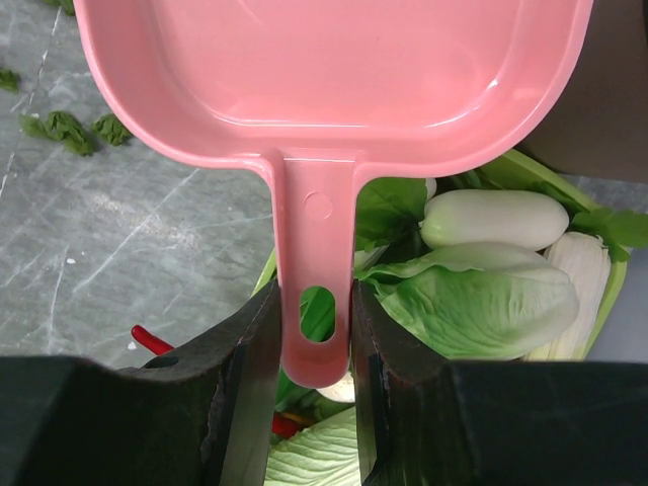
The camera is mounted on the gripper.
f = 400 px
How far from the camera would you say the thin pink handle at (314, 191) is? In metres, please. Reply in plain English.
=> In camera coordinates, the thin pink handle at (314, 191) has a depth of 0.124 m.
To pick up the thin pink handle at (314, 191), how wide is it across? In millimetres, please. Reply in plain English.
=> To fit around the thin pink handle at (314, 191), the fingers should spread 24 mm.
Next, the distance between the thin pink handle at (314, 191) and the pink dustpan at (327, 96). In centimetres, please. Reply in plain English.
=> Going straight from the thin pink handle at (314, 191) to the pink dustpan at (327, 96) covers 3.4 cm.
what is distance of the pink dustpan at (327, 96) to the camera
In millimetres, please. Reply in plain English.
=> The camera sees the pink dustpan at (327, 96) at a depth of 132 mm.
